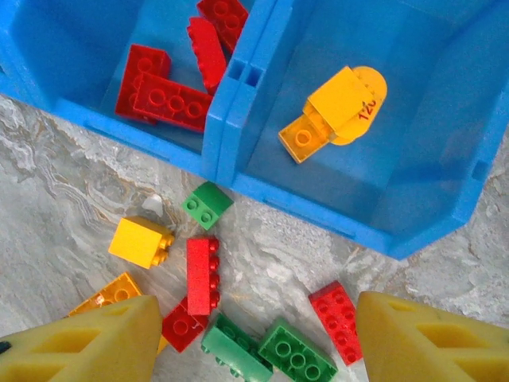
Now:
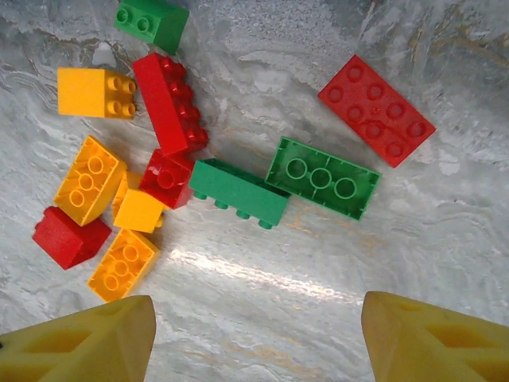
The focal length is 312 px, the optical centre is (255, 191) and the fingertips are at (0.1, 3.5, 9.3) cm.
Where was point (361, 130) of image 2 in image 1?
[332, 336]
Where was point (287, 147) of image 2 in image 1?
[281, 334]
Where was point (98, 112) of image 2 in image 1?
[145, 263]
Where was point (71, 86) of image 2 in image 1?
[129, 236]
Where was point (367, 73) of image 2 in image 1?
[346, 301]
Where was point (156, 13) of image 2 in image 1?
[216, 211]
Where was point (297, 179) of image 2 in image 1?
[281, 357]
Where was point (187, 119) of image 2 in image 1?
[213, 289]
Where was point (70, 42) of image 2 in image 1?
[128, 183]
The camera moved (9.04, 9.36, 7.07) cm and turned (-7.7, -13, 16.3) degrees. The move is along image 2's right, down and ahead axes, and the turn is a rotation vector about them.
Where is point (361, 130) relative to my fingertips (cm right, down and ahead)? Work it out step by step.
Same point in image 1: (332, 336)
Lens distortion: small
Corrected for the turn = (332, 336) rotated by (7.7, 13, -16.3) degrees = (441, 261)
Disparity in y = 261 − 130 = 131 px
Pixels from centre = 261 − 191 = 70 px
Depth = (focal length × move down − pixels from centre × move ahead) ÷ disparity = (312 × 9.36 − 70 × 7.07) ÷ 131 = (2920.32 − 494.9) ÷ 131 = 2425.42 ÷ 131 = 18.5 cm
Right of the camera = (x − centre x) × depth ÷ focal length = (361 − 255) × 18.5 ÷ 312 = 6.3 cm
Down from the camera = (y − centre y) × depth ÷ focal length = (130 − 191) × 18.5 ÷ 312 = -3.6 cm
Offset = (right, down, depth) − fingertips = (6.3, -3.6, 18.5) − (0.1, 3.5, 9.3) = (6.2, -7.1, 9.2) cm
Between the fingers? no
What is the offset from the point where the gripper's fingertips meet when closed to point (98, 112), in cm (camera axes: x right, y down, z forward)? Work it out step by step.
Same point in image 1: (145, 263)
Lens distortion: small
Corrected for the turn = (145, 263) rotated by (7.7, 13, -16.3) degrees = (238, 234)
Disparity in x = 238 − 98 = 140 px
Pixels from centre = 238 − 255 = -17 px
Depth = (focal length × move right − pixels from centre × move ahead) ÷ disparity = (312 × 9.04 − (-17) × 7.07) ÷ 140 = (2820.48 − (-120.19)) ÷ 140 = 2940.67 ÷ 140 = 21.0 cm
Right of the camera ≈ -10.7 cm
Down from the camera ≈ -5.4 cm
Offset = (right, down, depth) − fingertips = (-10.7, -5.4, 21.0) − (0.1, 3.5, 9.3) = (-10.8, -8.9, 11.7) cm
Between the fingers? no
